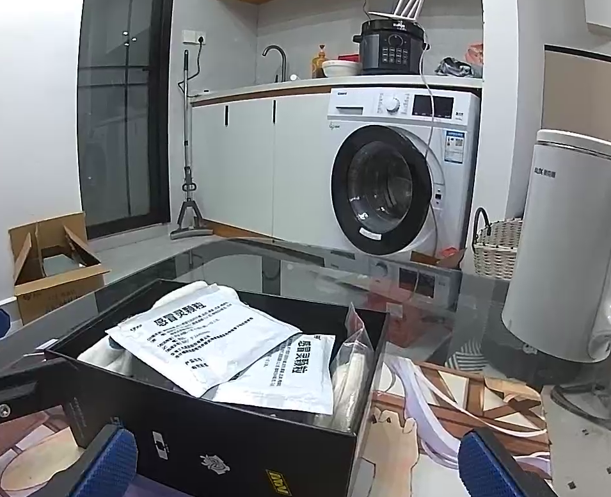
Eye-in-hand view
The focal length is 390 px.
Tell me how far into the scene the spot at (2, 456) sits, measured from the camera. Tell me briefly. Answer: Around 176 mm.
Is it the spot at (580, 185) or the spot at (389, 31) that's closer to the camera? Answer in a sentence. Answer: The spot at (580, 185) sits closer.
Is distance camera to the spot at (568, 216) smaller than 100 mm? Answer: No
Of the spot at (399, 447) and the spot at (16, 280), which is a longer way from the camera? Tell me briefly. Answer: The spot at (16, 280), I'd say.
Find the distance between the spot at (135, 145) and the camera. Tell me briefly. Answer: About 2225 mm from the camera.
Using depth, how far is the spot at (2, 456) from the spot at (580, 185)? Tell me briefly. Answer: Close to 518 mm.
